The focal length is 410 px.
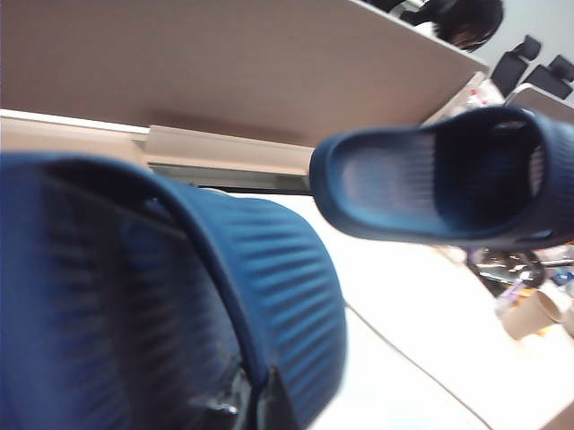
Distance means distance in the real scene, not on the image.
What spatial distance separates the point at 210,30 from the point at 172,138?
0.630 feet

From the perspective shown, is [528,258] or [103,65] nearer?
[103,65]

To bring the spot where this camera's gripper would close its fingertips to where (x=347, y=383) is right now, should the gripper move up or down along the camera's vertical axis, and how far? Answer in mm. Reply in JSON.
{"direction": "down", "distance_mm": 202}

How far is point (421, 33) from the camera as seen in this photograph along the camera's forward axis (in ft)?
2.633

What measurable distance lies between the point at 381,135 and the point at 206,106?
49.0cm

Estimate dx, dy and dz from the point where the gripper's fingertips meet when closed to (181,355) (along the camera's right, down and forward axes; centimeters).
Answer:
(-3.4, 1.5, 6.0)

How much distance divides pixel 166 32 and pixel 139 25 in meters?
0.039

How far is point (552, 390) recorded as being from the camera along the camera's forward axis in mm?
802

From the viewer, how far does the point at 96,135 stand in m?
0.681

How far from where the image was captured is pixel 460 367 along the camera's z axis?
0.721 metres

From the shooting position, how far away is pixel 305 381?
108 millimetres

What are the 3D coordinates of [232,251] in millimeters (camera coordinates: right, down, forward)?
(-15, 9, 100)

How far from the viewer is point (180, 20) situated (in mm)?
592

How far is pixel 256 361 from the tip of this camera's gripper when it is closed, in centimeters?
0.9

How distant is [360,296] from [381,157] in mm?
448

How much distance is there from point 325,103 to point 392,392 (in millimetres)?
561

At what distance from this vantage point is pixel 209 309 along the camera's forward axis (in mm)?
160

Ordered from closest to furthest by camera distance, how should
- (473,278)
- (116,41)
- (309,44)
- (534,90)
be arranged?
(116,41), (309,44), (473,278), (534,90)

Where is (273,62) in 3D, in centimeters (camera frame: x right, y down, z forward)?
(-3.7, -27.1, 71.7)

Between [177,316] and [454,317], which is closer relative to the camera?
[177,316]

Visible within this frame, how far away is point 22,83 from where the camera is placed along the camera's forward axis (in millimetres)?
576

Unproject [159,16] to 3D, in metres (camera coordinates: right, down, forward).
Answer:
(-0.191, -0.282, 0.577)

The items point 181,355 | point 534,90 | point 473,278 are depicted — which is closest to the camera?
point 181,355

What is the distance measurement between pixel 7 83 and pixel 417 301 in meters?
0.763

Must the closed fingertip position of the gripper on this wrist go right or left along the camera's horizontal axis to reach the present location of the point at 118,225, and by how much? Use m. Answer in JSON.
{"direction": "left", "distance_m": 0.053}

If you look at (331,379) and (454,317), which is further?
(454,317)

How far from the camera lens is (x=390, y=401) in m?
0.597
